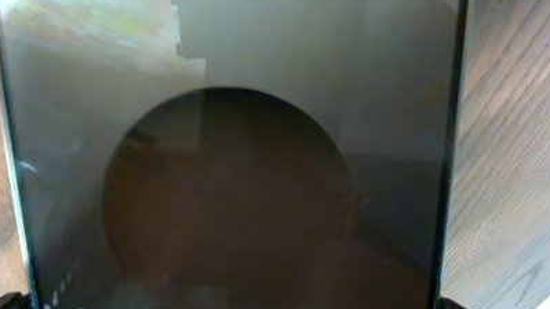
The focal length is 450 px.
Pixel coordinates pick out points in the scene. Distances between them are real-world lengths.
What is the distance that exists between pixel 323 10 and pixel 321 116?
0.70 inches

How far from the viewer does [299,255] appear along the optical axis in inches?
3.36

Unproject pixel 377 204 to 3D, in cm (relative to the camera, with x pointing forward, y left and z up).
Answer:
(8.4, -1.9, -0.9)

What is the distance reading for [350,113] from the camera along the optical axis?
8.0cm

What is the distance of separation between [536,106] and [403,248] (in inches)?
9.55

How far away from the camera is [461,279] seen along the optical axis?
0.443m

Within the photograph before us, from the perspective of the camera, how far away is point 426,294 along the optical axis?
9.0 centimetres

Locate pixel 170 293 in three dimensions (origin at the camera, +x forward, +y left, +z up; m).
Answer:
(0.086, 0.021, -0.027)

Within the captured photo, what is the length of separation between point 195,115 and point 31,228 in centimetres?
3.9

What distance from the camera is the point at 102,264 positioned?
0.084m

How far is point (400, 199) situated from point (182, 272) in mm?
43

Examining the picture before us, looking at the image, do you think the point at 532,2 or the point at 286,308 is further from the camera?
the point at 532,2

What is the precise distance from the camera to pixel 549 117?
0.977ft

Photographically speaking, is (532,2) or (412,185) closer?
(412,185)

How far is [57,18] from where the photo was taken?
2.91 inches

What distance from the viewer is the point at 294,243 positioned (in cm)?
8.5

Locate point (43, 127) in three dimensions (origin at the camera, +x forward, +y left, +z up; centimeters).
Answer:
(7.8, 4.2, 0.5)

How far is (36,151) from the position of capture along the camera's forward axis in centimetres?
7.9

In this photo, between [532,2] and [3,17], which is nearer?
[3,17]

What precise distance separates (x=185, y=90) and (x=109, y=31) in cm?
1.6

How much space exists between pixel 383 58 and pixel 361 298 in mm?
45
